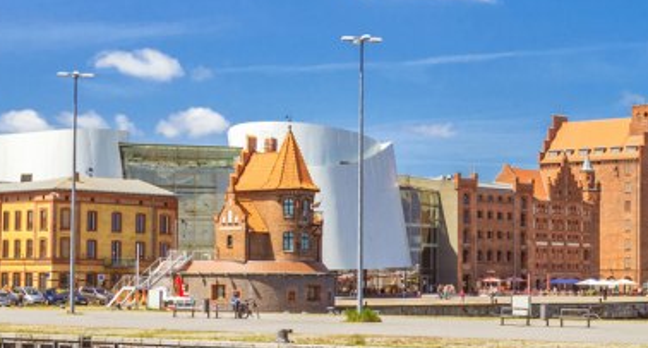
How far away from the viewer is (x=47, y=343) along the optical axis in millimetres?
63482

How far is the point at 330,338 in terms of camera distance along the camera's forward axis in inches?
2491

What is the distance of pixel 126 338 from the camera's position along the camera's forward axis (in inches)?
2485

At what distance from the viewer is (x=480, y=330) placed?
72.2 m

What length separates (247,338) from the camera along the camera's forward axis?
63.3 m

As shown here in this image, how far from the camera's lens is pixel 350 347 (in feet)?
184

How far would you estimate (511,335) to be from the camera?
219ft

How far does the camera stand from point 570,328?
77.8m

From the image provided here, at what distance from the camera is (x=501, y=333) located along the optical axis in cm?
6850
